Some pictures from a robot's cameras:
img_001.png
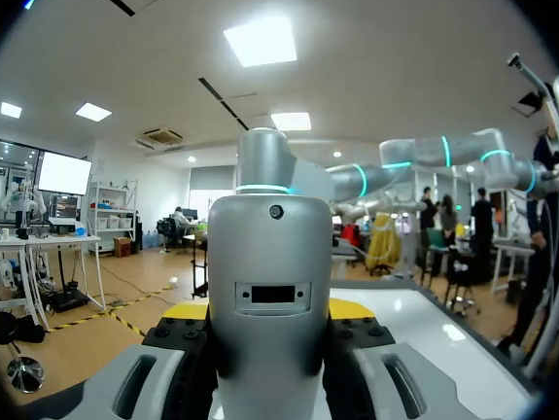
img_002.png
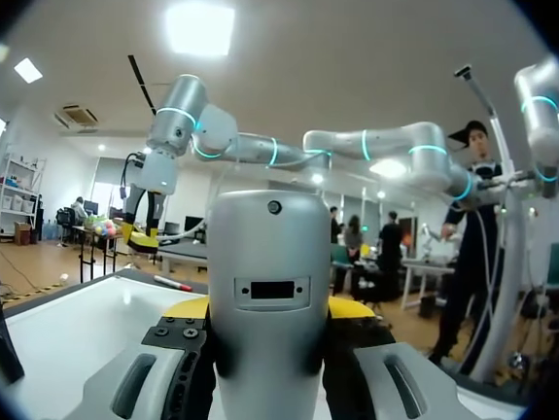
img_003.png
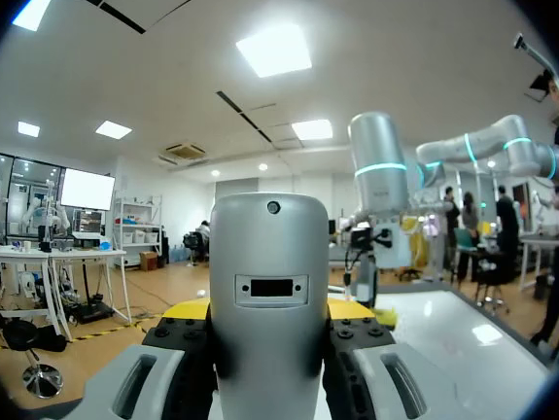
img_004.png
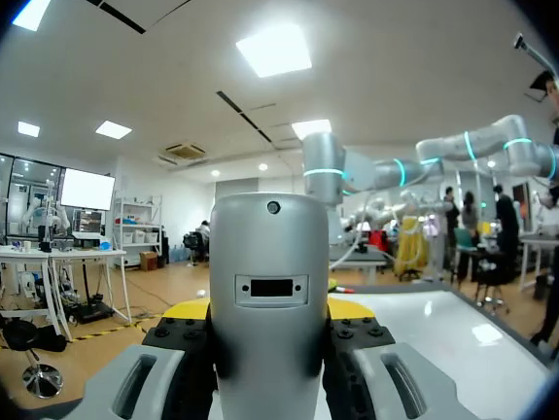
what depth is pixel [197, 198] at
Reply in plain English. From where the picture was taken, pixel [197, 198] is about 557 cm away.
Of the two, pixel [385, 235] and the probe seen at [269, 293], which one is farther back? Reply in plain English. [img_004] Of pixel [385, 235] and the probe seen at [269, 293], the one sitting further away is pixel [385, 235].
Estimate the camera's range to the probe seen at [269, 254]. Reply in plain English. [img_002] The distance from the camera to the probe seen at [269, 254] is 7 cm.
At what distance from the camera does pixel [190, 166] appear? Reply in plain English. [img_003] The depth of pixel [190, 166] is 474 cm.
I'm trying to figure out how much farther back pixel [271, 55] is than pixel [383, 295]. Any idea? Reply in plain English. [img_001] The extra depth of pixel [271, 55] over pixel [383, 295] is 101 cm.
